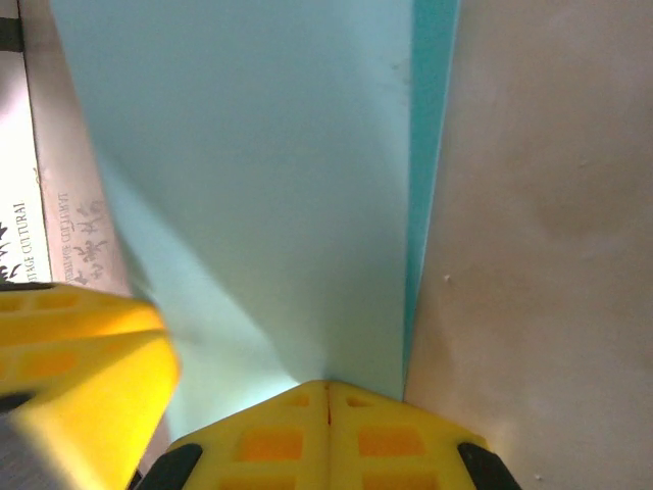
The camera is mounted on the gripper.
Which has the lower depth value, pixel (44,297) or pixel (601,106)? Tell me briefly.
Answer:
Pixel (601,106).
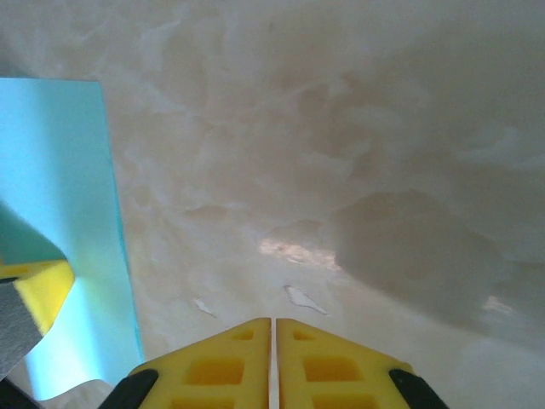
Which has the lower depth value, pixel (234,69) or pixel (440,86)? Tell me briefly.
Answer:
Pixel (440,86).
